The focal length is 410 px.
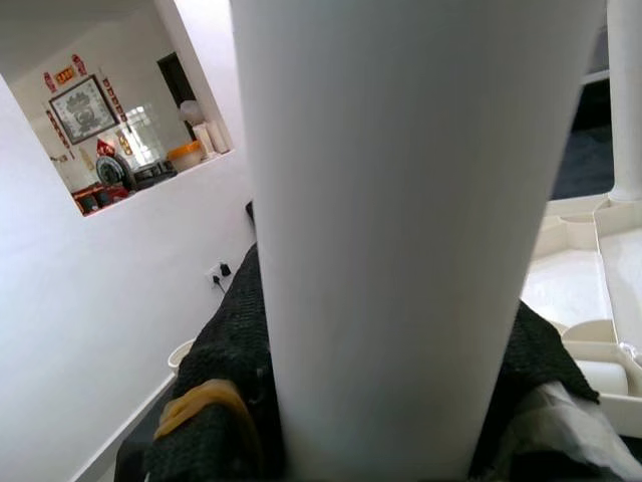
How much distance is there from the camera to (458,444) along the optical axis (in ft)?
0.20

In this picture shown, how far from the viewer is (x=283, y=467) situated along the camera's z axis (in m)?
0.07

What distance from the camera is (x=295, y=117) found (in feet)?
0.16

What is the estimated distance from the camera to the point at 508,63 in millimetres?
42

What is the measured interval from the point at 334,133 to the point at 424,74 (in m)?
0.01

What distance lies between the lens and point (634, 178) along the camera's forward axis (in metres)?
0.47

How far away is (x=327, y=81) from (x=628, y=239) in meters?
0.47

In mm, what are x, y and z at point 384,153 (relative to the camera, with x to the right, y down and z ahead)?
(7, -10, 47)

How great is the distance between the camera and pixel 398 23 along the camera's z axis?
41 mm

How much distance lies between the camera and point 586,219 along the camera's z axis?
0.46 m

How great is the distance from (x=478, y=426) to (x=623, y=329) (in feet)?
1.02

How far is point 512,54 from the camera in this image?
0.04 metres

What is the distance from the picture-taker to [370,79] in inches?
1.73

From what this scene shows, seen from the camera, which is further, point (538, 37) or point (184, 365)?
point (184, 365)

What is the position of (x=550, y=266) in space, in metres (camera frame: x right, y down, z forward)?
(0.230, 0.030, 0.407)

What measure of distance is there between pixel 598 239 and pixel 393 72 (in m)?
0.47

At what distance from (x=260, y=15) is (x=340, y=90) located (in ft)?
0.04

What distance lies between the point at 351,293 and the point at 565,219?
20.06 inches

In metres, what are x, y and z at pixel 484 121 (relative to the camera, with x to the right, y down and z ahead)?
(0.018, -0.013, 0.044)
